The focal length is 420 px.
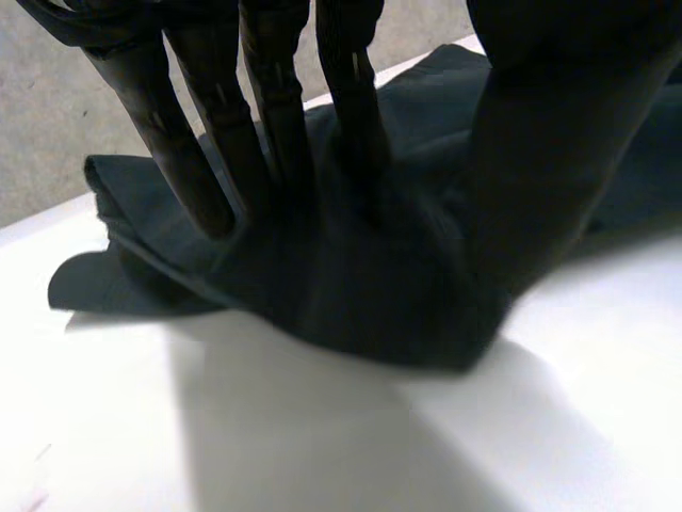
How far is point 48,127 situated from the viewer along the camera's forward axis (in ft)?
1.93

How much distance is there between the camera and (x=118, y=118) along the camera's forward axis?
24.47 inches
